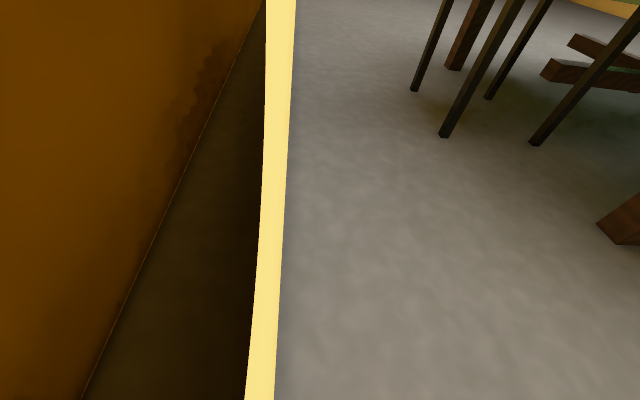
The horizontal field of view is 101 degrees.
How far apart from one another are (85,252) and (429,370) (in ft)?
1.72

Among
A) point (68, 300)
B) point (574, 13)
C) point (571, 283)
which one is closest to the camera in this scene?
point (68, 300)

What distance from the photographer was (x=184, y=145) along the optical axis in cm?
65.2

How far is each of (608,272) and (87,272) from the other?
3.290 feet

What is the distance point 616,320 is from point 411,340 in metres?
0.44

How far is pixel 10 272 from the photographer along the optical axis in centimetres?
25.0

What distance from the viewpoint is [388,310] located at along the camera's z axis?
482mm

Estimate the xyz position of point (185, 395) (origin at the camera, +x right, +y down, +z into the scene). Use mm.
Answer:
(-183, 267, 364)

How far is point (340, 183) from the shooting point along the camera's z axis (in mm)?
701

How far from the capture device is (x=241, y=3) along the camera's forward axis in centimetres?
124.2

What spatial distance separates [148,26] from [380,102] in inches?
31.92

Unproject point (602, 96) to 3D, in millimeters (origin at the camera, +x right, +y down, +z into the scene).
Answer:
(1563, -572, 1475)

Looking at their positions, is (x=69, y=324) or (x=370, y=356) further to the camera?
(x=370, y=356)

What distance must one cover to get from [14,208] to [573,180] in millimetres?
1258

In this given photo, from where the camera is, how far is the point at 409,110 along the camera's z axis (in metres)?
1.05

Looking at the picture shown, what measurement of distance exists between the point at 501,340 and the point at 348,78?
3.551ft

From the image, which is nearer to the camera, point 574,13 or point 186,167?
point 186,167

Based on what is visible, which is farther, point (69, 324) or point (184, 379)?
point (184, 379)

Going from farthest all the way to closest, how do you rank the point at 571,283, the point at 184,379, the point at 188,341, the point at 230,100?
the point at 230,100
the point at 571,283
the point at 188,341
the point at 184,379

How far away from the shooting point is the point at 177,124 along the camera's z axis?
0.60 metres

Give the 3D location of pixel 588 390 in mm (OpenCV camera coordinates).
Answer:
(437, 310, 434)

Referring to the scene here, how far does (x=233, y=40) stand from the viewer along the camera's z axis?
1119 mm

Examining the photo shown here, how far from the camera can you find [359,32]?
1727mm
